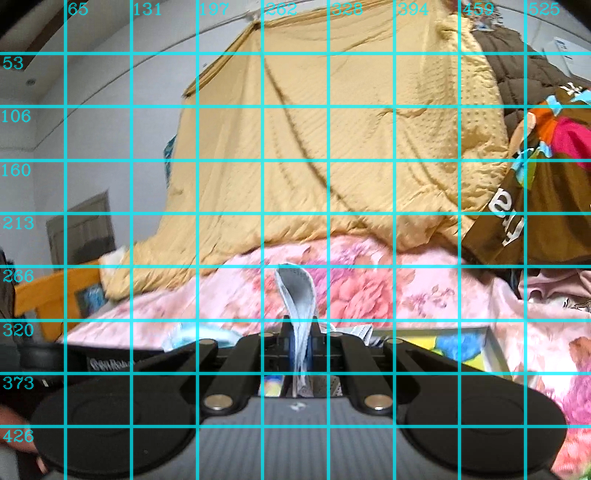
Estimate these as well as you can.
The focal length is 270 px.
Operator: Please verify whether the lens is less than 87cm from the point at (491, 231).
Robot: yes
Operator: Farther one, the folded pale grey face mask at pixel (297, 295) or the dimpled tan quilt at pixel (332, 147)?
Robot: the dimpled tan quilt
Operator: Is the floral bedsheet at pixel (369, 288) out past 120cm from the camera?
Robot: no
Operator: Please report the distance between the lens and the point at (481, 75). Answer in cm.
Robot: 43.0cm
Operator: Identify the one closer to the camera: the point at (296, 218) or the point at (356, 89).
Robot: the point at (296, 218)
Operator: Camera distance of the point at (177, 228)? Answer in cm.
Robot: 86.1cm
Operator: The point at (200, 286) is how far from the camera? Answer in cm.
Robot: 60.0cm
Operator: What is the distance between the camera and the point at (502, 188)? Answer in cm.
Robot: 39.7cm
